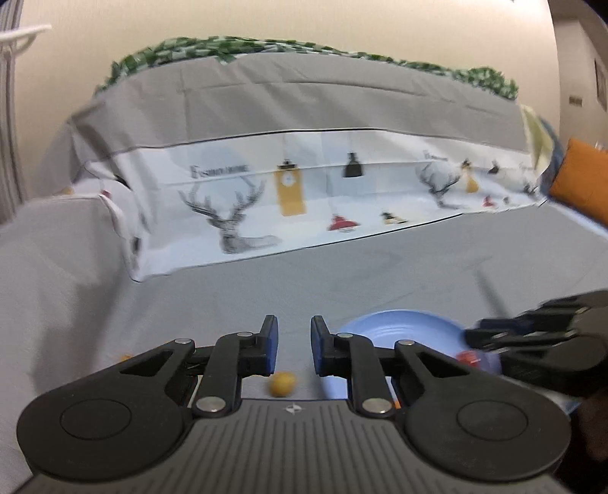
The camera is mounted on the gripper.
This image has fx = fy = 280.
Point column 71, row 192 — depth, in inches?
About 17.3 inches from the camera.

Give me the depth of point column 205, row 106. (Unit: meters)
It's roughly 0.557 meters from the lens.

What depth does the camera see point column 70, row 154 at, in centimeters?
The camera is 48.4 centimeters from point column 70, row 154.

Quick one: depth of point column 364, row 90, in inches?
25.6 inches or so.

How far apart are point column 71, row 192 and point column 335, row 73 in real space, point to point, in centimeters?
It's about 69.1 centimeters.

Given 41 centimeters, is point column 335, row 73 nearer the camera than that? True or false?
False.

